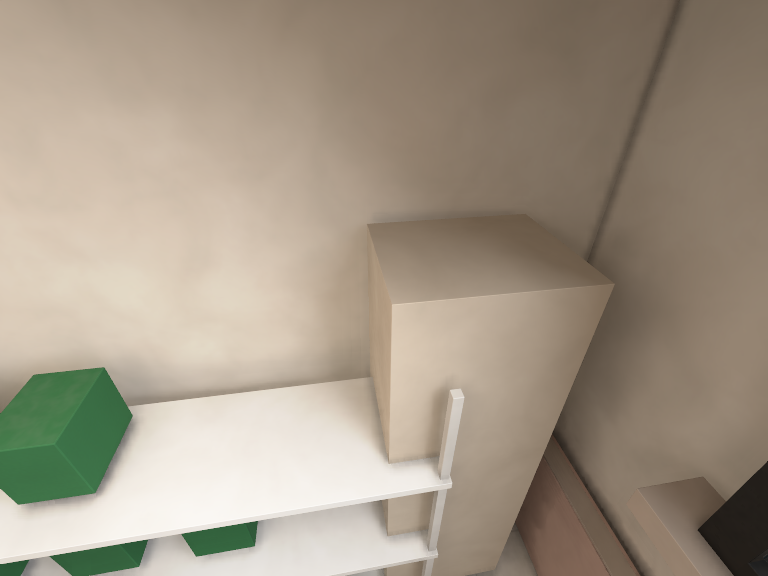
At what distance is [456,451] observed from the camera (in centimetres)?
117.0

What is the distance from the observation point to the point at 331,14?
0.91 m

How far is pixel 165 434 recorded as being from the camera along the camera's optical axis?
4.035ft

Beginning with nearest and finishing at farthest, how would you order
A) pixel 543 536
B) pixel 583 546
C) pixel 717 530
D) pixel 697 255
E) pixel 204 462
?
pixel 717 530, pixel 697 255, pixel 204 462, pixel 583 546, pixel 543 536

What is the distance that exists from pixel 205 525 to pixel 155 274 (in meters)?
0.77

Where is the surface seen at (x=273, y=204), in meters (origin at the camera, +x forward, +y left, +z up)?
(1.141, 0.347, 0.262)

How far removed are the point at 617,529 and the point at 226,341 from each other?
1701 mm

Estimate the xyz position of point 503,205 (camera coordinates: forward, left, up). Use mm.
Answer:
(1274, -419, 289)

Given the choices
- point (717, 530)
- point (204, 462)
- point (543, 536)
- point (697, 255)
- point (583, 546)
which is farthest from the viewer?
point (543, 536)

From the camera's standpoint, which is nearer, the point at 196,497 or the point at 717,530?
the point at 717,530

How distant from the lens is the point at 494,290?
0.85m

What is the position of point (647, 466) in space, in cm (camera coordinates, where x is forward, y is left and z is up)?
(126.5, -91.6, -62.1)

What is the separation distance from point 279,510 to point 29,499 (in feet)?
2.27

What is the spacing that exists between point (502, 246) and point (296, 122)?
682 mm

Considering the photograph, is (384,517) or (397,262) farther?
(384,517)

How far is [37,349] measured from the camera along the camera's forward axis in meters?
1.28

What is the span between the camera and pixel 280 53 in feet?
3.06

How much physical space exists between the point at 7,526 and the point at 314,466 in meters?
0.83

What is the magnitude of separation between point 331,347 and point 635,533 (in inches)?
52.52

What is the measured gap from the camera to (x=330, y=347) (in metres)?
1.50

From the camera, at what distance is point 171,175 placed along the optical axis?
1.05 m

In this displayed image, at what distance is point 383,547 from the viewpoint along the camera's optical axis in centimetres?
139.0

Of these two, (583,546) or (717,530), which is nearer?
(717,530)
